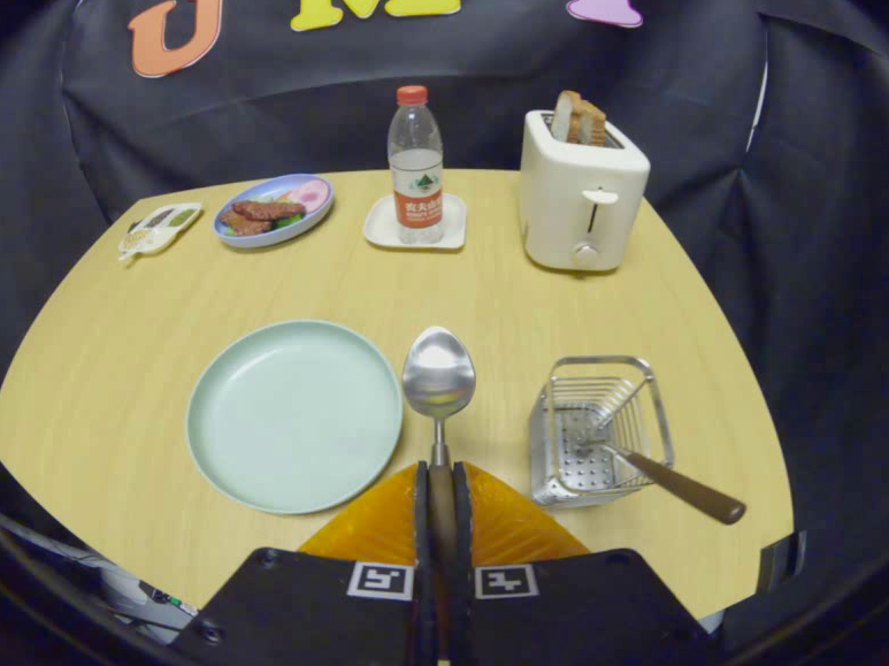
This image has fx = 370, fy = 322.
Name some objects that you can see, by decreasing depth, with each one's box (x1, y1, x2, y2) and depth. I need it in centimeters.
1. small white tray: [118, 202, 202, 261]; 51.8 cm
2. small white tray: [363, 193, 467, 250]; 51.8 cm
3. plastic water bottle: [388, 85, 443, 244]; 36.7 cm
4. white toaster: [519, 110, 650, 270]; 35.8 cm
5. light green plate: [186, 320, 403, 514]; 30.2 cm
6. metal wire basket: [529, 355, 674, 506]; 28.9 cm

